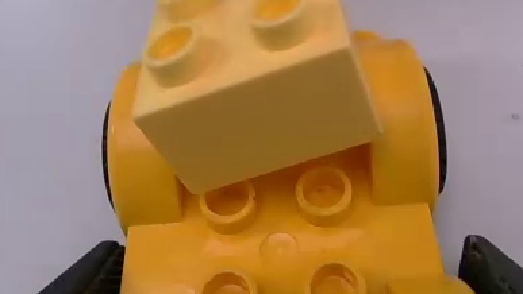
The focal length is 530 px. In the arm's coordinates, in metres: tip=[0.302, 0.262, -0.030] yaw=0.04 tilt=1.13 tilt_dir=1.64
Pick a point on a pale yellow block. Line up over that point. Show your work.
Pale yellow block: pixel (260, 100)
Spot straight below the gripper: (292, 270)
Gap right in the image ≈ -0.002 m
Gap up in the image ≈ 0.012 m
Image right, in the arm's axes = (cos(yaw), sin(yaw)) = (cos(0.04), sin(0.04)) = (0.999, 0.040)
Image up, in the arm's axes = (-sin(yaw), cos(yaw)) = (-0.040, 0.999)
Move = gap right × image right + gap up × image up = -0.002 × (0.999, 0.040) + 0.012 × (-0.040, 0.999) = (-0.002, 0.012) m
New position = tip + move = (0.302, 0.262) + (-0.002, 0.012) = (0.300, 0.274) m
Length of the move = √((-0.002)² + 0.012²) = 0.012 m
Lined up before moving (within 0.02 m)? 0.012 < 0.02, so yes
